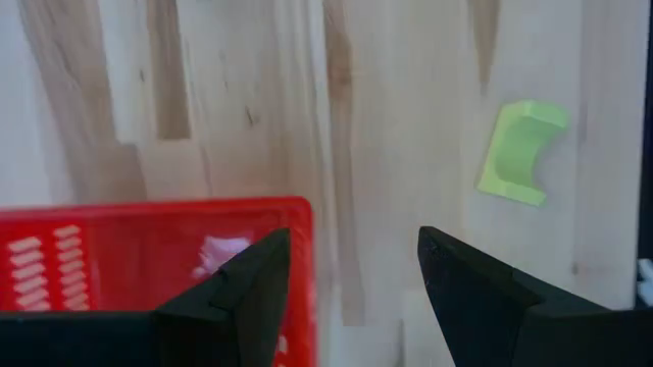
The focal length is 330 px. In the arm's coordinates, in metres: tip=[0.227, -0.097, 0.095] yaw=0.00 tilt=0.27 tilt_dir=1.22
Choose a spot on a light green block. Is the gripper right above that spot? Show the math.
Light green block: pixel (520, 151)
Where the gripper would land: (328, 199)
Offset right in the picture ≈ 0.134 m
Offset up in the picture ≈ 0.032 m
Picture right, in the arm's axes = (cos(yaw), sin(yaw)) = (cos(0.00), sin(0.00)) = (1.000, 0.000)
Picture up, in the arm's axes = (-sin(yaw), cos(yaw)) = (0.000, 1.000)
Move = offset right × picture right + offset up × picture up = 0.134 × (1.000, 0.000) + 0.032 × (0.000, 1.000) = (0.134, 0.032) m
New position = tip + move = (0.227, -0.097) + (0.134, 0.032) = (0.361, -0.065) m
Length of the move = √(0.134² + 0.032²) = 0.138 m
Lined up (within 0.02 m)? 0.138 ≥ 0.02, so no
